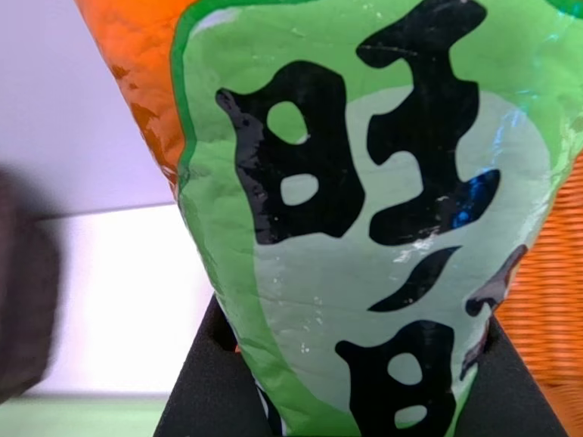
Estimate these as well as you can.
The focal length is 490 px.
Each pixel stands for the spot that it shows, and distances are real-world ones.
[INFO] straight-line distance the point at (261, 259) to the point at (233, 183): 0.4 in
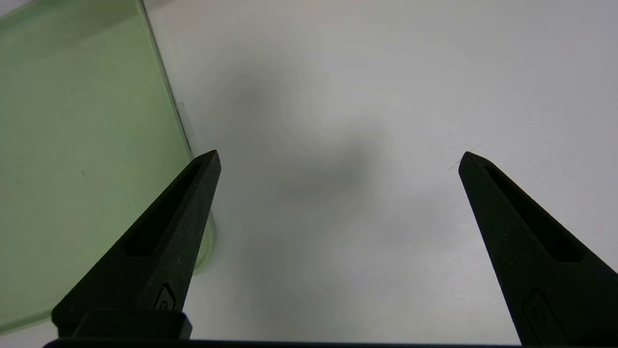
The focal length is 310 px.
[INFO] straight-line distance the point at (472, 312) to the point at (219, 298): 7.9 in
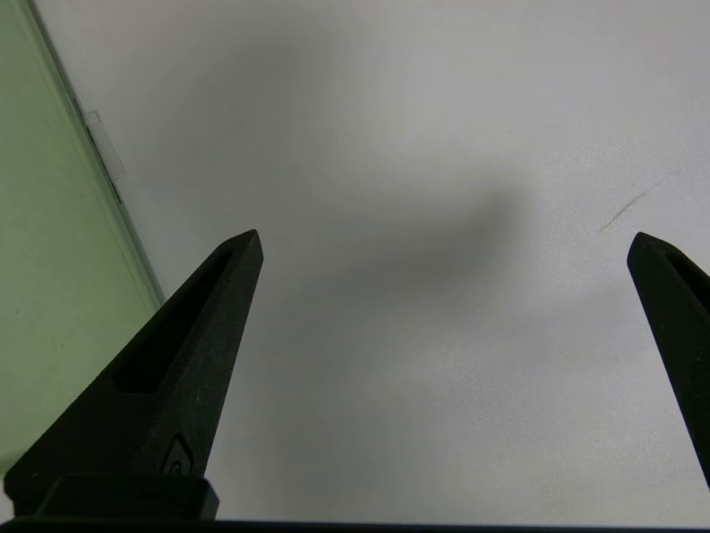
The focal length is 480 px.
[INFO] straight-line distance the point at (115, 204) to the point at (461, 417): 7.2 in
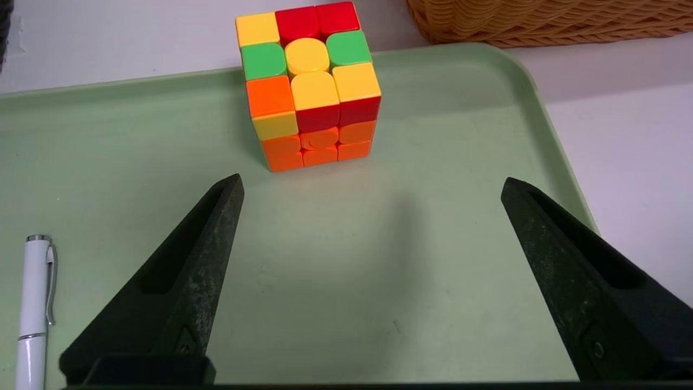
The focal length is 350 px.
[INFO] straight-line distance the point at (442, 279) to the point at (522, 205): 3.0 in
